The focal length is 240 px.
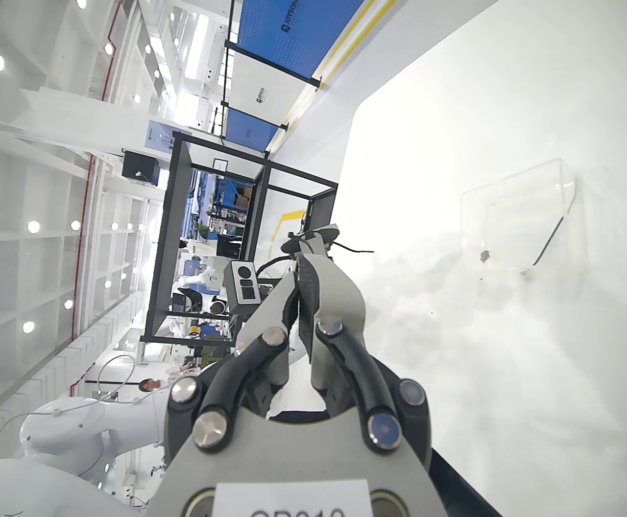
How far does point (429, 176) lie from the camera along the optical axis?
1.176 ft

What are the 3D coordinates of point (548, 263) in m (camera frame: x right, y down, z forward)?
(0.227, 0.006, 0.205)

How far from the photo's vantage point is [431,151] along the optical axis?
0.362 metres

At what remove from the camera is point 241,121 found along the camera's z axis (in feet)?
12.191

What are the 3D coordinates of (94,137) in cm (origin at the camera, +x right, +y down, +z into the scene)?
(-268.0, -151.2, 277.6)

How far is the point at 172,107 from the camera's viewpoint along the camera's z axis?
4492 mm

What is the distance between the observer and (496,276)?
0.248 metres

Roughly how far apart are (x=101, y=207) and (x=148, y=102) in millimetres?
2160

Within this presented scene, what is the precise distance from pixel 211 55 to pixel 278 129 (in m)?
2.048

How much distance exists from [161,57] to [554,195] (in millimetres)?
5964

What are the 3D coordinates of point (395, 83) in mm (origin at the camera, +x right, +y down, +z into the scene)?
(192, -375, 486)

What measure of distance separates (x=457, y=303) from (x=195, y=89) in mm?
5793

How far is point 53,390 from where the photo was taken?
10.045ft

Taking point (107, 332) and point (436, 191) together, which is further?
point (107, 332)

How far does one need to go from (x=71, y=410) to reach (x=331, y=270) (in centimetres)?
55.5

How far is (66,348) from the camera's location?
347.3 centimetres

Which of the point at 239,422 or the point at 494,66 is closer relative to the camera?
the point at 239,422

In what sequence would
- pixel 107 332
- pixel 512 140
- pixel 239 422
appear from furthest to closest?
pixel 107 332 > pixel 512 140 > pixel 239 422

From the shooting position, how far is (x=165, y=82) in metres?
4.381

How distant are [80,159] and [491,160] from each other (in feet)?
16.701

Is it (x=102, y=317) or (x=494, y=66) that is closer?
(x=494, y=66)

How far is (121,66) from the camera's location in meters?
3.184

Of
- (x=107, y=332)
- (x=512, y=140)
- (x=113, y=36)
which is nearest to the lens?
(x=512, y=140)
